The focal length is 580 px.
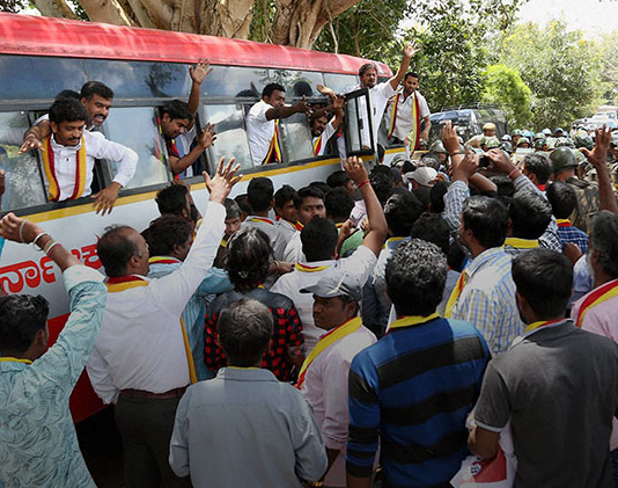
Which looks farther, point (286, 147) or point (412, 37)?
point (412, 37)

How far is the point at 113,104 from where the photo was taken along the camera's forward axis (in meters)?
5.10

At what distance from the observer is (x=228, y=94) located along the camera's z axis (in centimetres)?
636

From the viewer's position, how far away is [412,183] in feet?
20.3

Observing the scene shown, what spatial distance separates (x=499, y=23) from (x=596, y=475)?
9.34 m

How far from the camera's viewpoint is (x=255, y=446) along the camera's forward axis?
2.17 metres

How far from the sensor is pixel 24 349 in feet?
7.46

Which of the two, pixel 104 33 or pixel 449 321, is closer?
pixel 449 321

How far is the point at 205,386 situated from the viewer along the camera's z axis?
7.30ft

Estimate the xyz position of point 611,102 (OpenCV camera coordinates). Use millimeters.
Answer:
(36947, -17255, 69535)

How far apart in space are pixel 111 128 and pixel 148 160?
1.55 feet

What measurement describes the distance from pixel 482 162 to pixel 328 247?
3565mm

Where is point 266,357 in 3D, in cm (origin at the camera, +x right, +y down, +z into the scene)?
(-22, 59, 300)

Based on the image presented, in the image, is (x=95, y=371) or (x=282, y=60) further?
(x=282, y=60)

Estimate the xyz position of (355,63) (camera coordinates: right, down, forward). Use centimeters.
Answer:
(76, -294, 930)

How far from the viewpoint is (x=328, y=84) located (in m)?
8.40

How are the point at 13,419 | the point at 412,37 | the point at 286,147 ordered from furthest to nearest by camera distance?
the point at 412,37, the point at 286,147, the point at 13,419

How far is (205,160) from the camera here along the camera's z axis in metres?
6.11

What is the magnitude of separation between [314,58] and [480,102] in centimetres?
2070

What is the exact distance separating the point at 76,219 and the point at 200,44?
252cm

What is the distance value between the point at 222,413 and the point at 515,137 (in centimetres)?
1480

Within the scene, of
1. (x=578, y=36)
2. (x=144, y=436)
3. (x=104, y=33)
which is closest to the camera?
(x=144, y=436)

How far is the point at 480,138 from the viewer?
11685 millimetres
